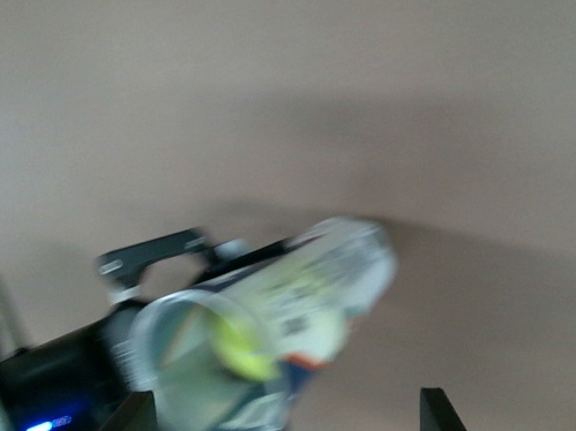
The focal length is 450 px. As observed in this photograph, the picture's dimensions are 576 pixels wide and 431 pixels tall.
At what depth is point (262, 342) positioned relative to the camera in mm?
200

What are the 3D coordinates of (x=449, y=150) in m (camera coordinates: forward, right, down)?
(0.328, 0.121, -0.049)

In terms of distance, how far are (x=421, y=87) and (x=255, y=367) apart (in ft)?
0.764

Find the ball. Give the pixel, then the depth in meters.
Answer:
[248, 349], 0.214 meters

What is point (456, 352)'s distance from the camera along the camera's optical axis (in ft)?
1.180

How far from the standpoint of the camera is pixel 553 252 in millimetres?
309

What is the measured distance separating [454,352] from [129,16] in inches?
16.68

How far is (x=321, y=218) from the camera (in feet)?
1.280

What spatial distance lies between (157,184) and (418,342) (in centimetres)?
29.9

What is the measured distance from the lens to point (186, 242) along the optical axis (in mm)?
277

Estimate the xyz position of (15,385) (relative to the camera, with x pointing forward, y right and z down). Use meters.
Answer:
(0.232, -0.138, 0.087)

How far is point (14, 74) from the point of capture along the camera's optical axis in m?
0.532

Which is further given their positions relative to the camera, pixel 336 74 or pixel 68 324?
pixel 68 324

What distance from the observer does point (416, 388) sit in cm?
38.4

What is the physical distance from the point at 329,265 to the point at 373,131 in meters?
0.136

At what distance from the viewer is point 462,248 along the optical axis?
1.114ft

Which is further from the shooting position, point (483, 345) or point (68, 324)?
point (68, 324)

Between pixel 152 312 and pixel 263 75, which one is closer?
pixel 152 312
